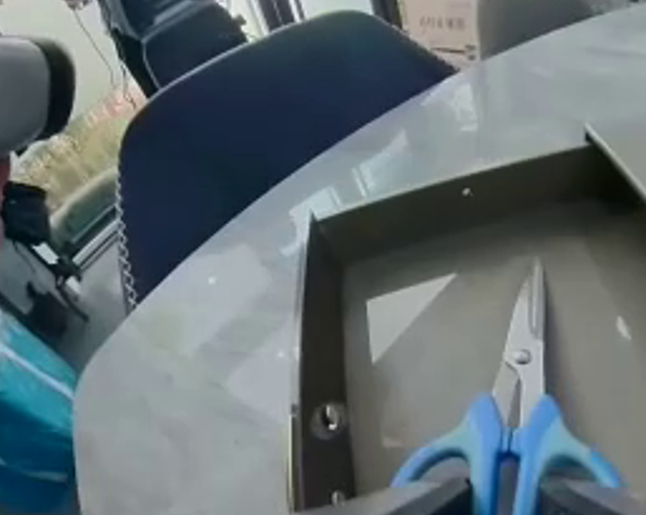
Q1. How far back from the lens is the spot at 481,71?
A1. roughly 373 mm

Q2. how much behind the spot at 365,260 is the spot at 594,61
A2. roughly 91 mm

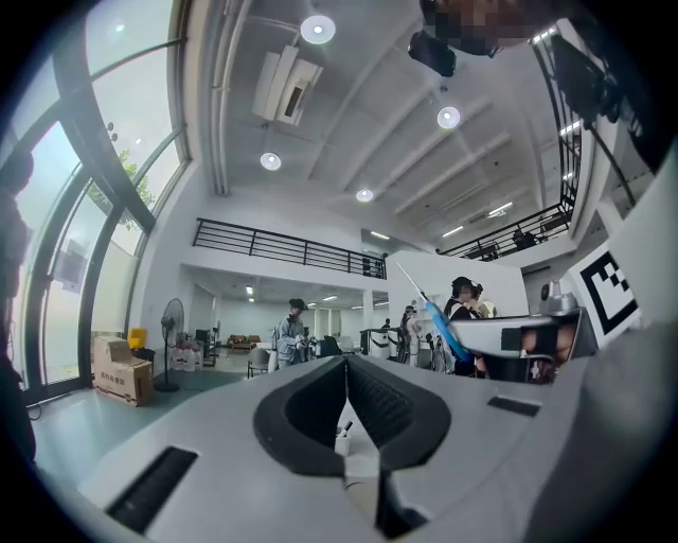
Q3. How far back from the lens is the spot at 219,250?
A3. roughly 3356 mm

Q4. how much behind the spot at 224,199 is the spot at 412,197
A4. roughly 1824 mm

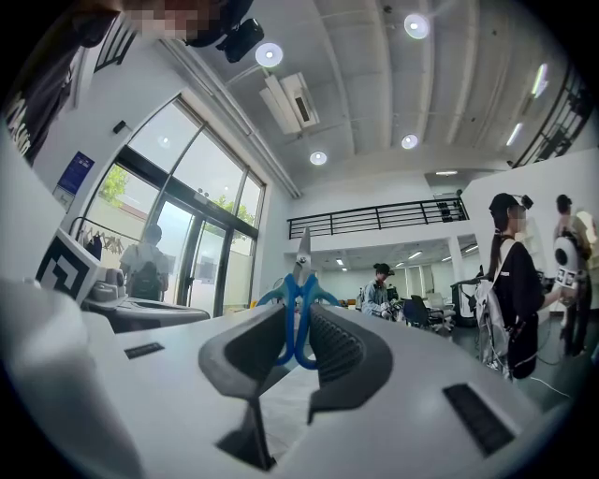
Q5. How far back from the lens is the spot at 407,191?
A5. roughly 3886 mm

